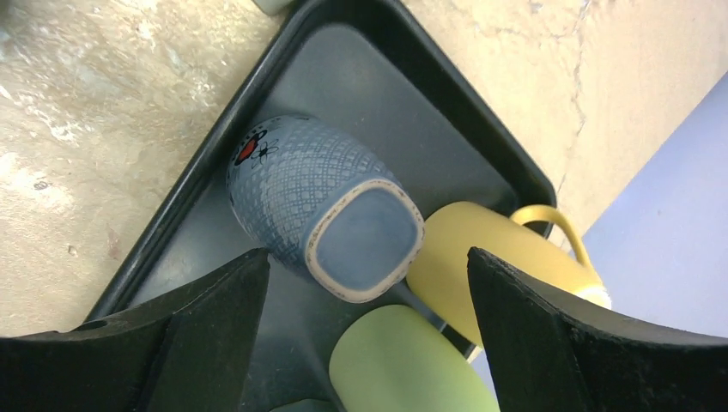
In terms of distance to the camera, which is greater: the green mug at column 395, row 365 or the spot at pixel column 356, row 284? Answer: The green mug at column 395, row 365 is the farther one.
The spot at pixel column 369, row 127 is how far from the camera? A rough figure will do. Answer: It's roughly 21 centimetres from the lens.
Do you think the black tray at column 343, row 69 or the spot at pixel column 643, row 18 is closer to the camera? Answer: I'd say the black tray at column 343, row 69.
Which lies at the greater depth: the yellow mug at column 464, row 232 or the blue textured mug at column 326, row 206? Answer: The yellow mug, by depth.
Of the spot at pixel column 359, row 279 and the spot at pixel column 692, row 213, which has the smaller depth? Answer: I'd say the spot at pixel column 359, row 279.
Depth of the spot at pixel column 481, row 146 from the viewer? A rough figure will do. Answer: Approximately 25 centimetres.
